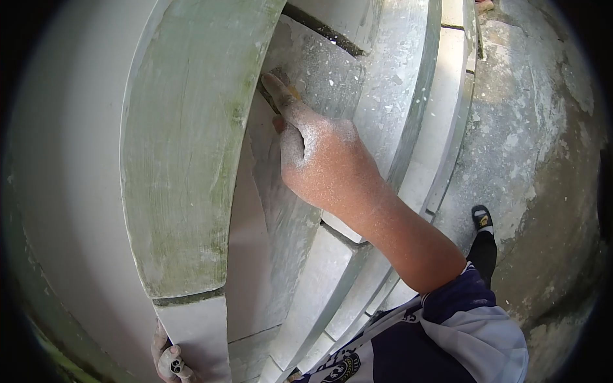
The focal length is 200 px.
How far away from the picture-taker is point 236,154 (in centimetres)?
11.8

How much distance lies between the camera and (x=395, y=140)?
24.5 centimetres

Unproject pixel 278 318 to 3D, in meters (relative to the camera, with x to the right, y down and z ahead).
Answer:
(-0.070, 0.310, 0.415)

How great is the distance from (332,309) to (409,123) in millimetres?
377

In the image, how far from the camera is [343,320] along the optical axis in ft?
2.085

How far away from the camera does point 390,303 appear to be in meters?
1.244

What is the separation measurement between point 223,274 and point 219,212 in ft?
0.202

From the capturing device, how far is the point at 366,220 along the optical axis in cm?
17.7

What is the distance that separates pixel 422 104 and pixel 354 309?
25.68 inches

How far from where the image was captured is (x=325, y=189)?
0.551 ft

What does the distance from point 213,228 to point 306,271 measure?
0.949 ft

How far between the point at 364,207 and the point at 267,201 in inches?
5.24

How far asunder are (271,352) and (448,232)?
3.755ft

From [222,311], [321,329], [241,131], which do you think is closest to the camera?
[241,131]

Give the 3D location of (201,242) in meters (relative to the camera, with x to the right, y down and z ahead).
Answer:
(-0.075, 0.036, 0.125)

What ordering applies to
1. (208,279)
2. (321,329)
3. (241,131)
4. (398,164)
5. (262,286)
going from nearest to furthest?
1. (241,131)
2. (208,279)
3. (398,164)
4. (262,286)
5. (321,329)

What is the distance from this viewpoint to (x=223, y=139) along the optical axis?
0.108 metres

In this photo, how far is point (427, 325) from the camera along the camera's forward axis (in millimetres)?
176

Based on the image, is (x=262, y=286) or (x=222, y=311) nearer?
(x=222, y=311)

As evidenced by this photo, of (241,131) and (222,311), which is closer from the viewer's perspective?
(241,131)

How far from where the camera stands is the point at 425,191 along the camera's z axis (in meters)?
0.449

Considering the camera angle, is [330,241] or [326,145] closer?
[326,145]

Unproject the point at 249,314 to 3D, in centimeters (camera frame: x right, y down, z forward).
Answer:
(-11.4, 24.5, 33.3)
